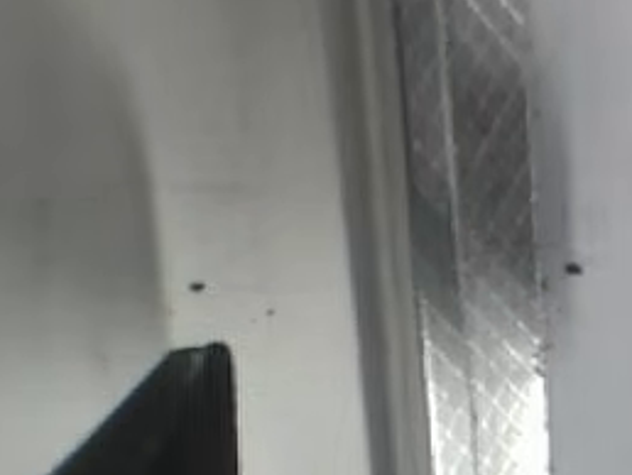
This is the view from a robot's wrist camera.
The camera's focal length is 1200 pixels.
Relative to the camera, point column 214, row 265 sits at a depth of 13.7cm.
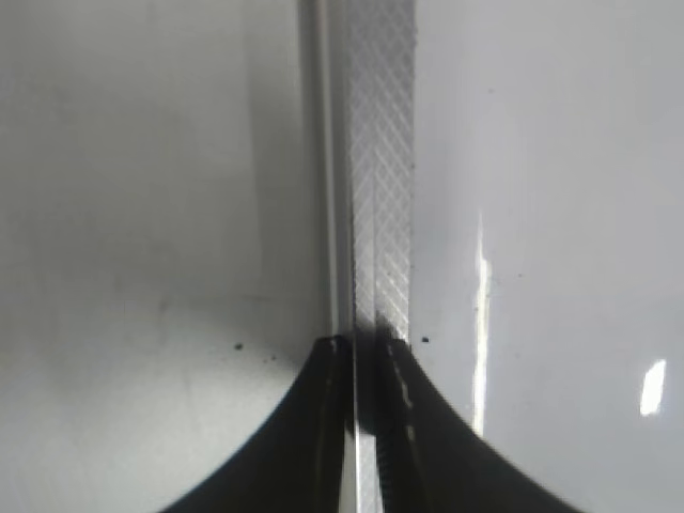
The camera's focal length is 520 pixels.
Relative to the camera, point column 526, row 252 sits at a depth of 13.2cm.
